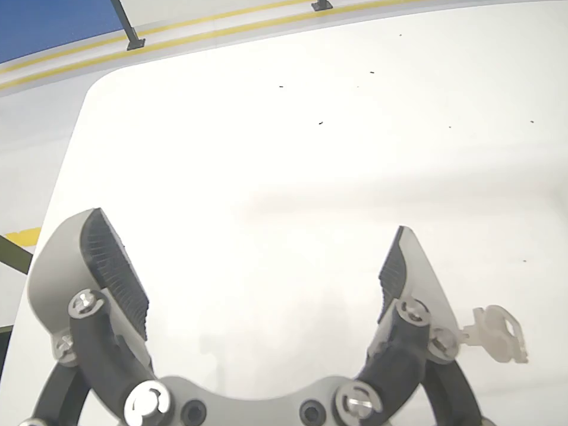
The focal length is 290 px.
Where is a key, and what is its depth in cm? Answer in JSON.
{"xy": [495, 334], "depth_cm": 14.6}
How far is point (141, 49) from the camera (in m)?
2.161
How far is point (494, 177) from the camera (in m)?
0.213
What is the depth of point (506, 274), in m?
0.164
